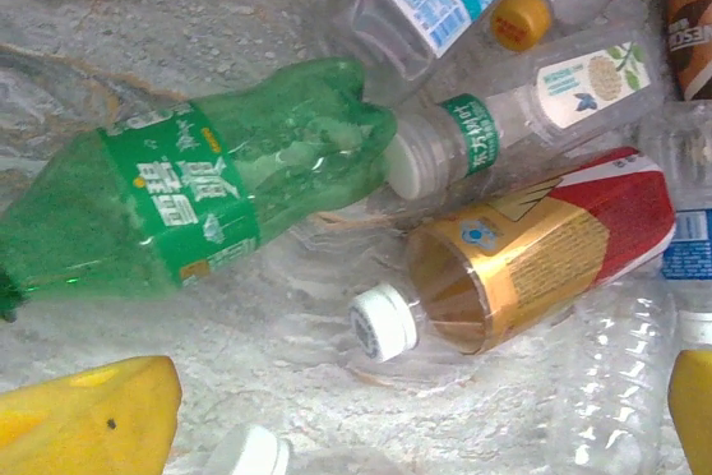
Starting from the current fingertip position, how should the arm move in the gripper frame to reach the green bottle @ (157,198), in cm? Return JSON. Use signs: + is right and up and forward.
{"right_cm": -8.0, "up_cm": 0.5, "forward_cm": 6.5}

how much to nudge the hand left or right for the orange-brown bottle @ (505,262)
Measure in cm. Return JSON. Positive means right.
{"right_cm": 3.6}

how much distance between gripper fingers and the white ribbed cap @ (384,326)
Measure in cm. Return JSON.
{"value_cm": 11.1}

How far to go forward till I'm level with the orange-brown bottle @ (505,262), in cm? Return JSON.
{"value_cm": 11.2}

